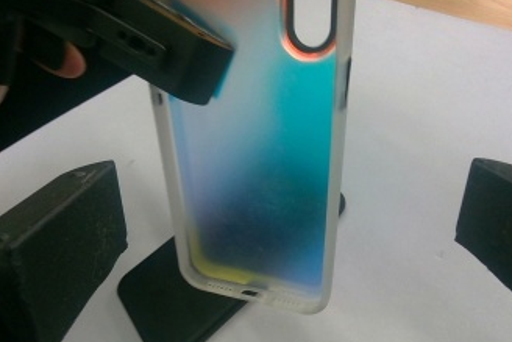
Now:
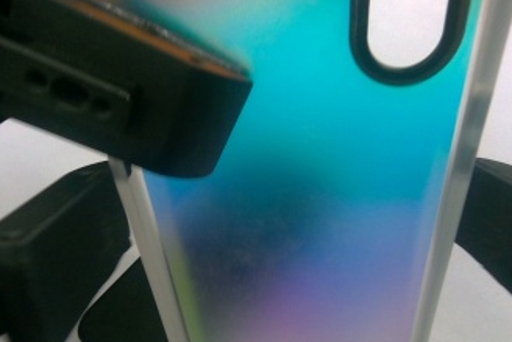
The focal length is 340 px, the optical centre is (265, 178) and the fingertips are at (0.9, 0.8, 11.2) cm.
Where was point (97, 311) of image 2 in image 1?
[132, 276]
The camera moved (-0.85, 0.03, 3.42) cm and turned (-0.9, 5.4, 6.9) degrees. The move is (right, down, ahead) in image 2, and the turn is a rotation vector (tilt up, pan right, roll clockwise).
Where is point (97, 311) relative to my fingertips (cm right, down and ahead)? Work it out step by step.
In image 1: (132, 276)
Lens distortion: small
With the camera's turn undone = (132, 276) rotated by (0.9, -5.4, -6.9) degrees = (108, 292)
Disparity in y = 292 − 311 = -19 px
Pixels from centre = 292 − 178 = 114 px
Depth = (focal length × move down − pixels from centre × move ahead) ÷ disparity = (340 × 0.03 − 114 × 3.42) ÷ (-19) = (10.2 − 389.88) ÷ (-19) = -379.68 ÷ (-19) = 20.0 cm
Right of the camera = (x − centre x) × depth ÷ focal length = (97 − 265) × 20.0 ÷ 340 = -9.9 cm
Down from the camera = (y − centre y) × depth ÷ focal length = (311 − 178) × 20.0 ÷ 340 = 7.8 cm
Offset = (right, down, depth) − fingertips = (-9.9, 7.8, 20.0) − (0.9, 0.8, 11.2) = (-10.8, 7.0, 8.8) cm
Would closing now pinch that exact spot? no
